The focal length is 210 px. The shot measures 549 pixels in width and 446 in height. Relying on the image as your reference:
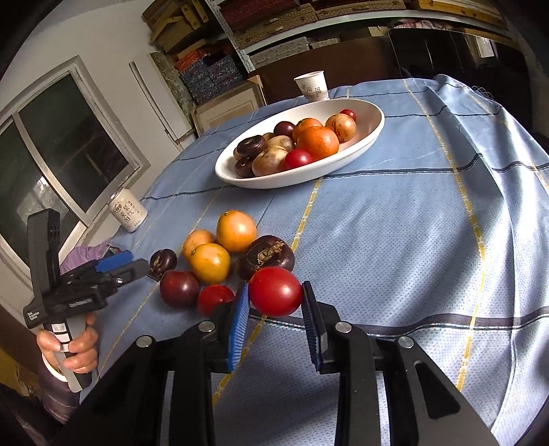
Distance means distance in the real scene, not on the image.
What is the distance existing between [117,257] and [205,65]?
1662 mm

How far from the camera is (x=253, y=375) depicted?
11.9 centimetres

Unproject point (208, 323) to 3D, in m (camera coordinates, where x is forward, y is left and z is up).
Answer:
(0.080, 0.029, -0.038)

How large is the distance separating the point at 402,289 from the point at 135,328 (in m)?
0.27

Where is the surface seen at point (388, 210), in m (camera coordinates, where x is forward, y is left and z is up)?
(0.166, -0.099, 0.020)

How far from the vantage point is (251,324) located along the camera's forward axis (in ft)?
0.49

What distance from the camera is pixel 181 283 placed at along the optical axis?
6.59 inches

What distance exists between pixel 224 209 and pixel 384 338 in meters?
0.23

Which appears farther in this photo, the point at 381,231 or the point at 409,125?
the point at 409,125

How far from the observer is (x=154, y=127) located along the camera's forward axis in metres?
1.23

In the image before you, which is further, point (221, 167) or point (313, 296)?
point (221, 167)

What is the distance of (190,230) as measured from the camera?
27.7 centimetres

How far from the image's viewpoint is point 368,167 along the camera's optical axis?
8.43 inches

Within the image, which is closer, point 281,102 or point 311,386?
point 311,386

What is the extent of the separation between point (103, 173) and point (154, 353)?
1.56 meters

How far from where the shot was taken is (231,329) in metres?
0.08

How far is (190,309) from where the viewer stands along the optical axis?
0.18 meters

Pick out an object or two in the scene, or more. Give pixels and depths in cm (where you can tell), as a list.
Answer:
- white oval bowl (372, 132)
- red tomato (275, 291): 11.0 cm
- cloth (412, 223): 14.7 cm
- dark red plum (179, 287): 16.5 cm
- small tomato (213, 297): 14.9 cm
- paper cup (311, 86): 38.7 cm
